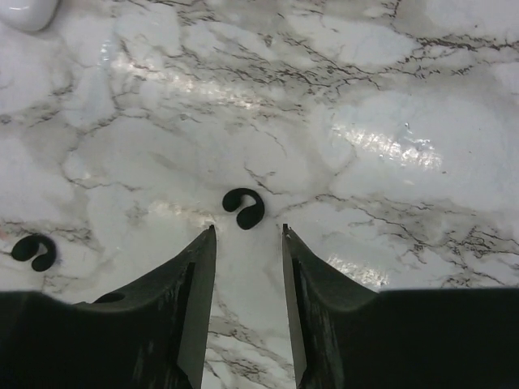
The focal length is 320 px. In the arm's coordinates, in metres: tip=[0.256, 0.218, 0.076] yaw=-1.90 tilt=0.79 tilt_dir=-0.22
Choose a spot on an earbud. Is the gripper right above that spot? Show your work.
Earbud: pixel (251, 215)
Going straight down, the gripper lands at: (261, 218)
Error right in the picture ≈ -0.006 m
Error up in the picture ≈ 0.003 m
Picture right, in the arm's axes = (cos(yaw), sin(yaw)) = (cos(-1.90), sin(-1.90)) = (-0.323, -0.946)
Picture up, in the arm's axes = (-sin(yaw), cos(yaw)) = (0.946, -0.323)
Move = error right * picture right + error up * picture up = -0.006 * (-0.323, -0.946) + 0.003 * (0.946, -0.323) = (0.005, 0.005) m
Target = tip + move = (0.256, 0.218) + (0.005, 0.005) = (0.261, 0.223) m
Distance to move = sqrt(0.005^2 + 0.005^2) = 0.007 m
Lined up (within 0.02 m)? 0.007 < 0.02, so yes
